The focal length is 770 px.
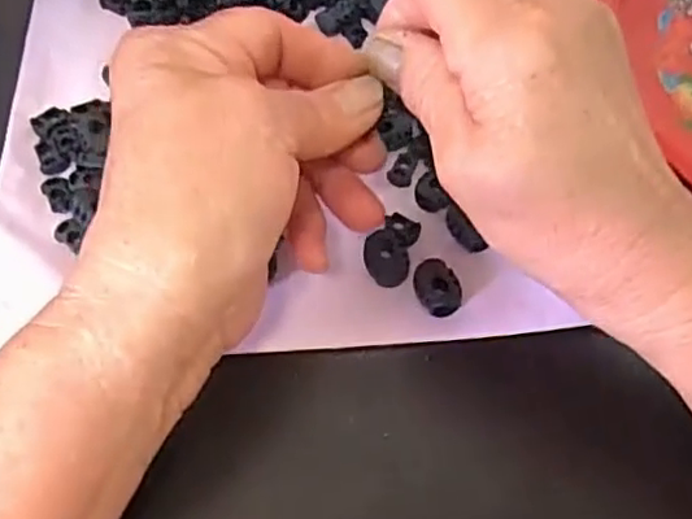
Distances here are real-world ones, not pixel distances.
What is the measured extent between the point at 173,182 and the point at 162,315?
3.5 cm

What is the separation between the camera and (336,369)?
34.1cm

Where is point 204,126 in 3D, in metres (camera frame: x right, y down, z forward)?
(-0.038, -0.036, 0.212)

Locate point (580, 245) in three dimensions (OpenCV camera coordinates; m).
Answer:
(0.066, -0.004, 0.215)

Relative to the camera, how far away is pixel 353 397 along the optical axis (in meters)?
0.34

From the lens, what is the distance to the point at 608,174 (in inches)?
8.28

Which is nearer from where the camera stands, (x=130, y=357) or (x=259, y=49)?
(x=130, y=357)

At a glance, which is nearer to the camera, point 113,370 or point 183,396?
point 113,370

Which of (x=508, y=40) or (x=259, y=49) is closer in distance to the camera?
(x=508, y=40)

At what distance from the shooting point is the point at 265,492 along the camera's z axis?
0.33m

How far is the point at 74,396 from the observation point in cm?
19.9

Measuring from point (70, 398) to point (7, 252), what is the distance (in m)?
0.13

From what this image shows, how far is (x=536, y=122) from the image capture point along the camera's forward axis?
0.668 feet

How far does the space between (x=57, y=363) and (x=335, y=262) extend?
0.13 metres

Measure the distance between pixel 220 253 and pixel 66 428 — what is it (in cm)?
5.8

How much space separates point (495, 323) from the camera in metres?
0.29

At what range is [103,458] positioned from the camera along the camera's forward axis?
0.680ft

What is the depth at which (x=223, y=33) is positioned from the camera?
238 millimetres

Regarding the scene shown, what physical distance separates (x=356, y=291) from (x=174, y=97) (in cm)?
11.5

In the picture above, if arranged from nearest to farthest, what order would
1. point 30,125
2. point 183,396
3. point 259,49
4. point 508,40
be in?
1. point 508,40
2. point 183,396
3. point 259,49
4. point 30,125

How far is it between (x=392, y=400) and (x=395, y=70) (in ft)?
0.50

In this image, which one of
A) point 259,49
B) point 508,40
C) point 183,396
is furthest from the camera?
point 259,49

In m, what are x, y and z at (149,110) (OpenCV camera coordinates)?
(-0.054, -0.041, 0.216)
